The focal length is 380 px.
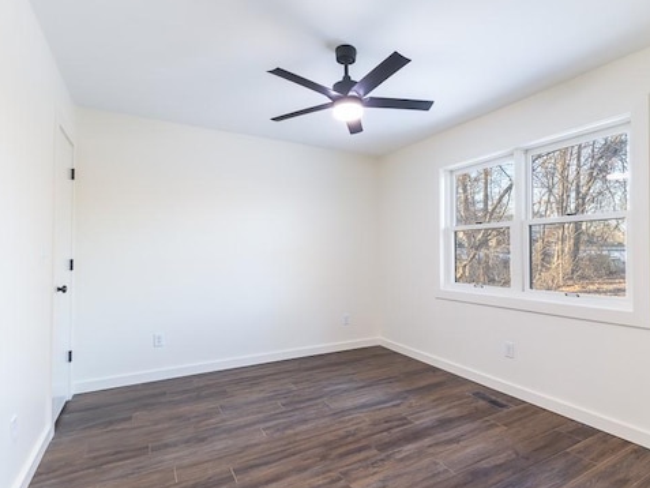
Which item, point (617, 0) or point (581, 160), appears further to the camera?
point (581, 160)

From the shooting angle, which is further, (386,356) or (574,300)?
(386,356)

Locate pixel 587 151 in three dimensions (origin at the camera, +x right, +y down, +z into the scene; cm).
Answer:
(200, -70, 270)

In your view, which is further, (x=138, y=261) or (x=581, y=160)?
(x=138, y=261)

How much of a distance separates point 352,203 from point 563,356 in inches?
113

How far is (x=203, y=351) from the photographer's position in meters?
3.91

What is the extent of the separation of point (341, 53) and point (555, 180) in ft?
6.54

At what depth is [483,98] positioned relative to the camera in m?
3.02

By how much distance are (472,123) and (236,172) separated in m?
2.44

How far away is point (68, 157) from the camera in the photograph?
10.6 feet

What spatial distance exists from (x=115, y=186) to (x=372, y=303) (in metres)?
3.09

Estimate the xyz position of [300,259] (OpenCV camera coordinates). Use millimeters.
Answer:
(-267, 186, 4425)

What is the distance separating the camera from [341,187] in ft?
15.4

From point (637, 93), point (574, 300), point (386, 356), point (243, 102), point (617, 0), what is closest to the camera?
point (617, 0)

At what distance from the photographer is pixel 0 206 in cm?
175

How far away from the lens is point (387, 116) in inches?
136

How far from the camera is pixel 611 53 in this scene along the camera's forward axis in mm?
2292

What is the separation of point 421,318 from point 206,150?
9.52ft

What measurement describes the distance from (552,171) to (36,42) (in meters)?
3.59

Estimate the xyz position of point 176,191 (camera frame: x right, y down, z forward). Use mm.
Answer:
(-1433, -510, 3841)

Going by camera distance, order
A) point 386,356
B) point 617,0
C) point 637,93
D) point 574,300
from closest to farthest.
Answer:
point 617,0 → point 637,93 → point 574,300 → point 386,356

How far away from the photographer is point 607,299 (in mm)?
2516

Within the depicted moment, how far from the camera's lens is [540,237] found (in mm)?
3046
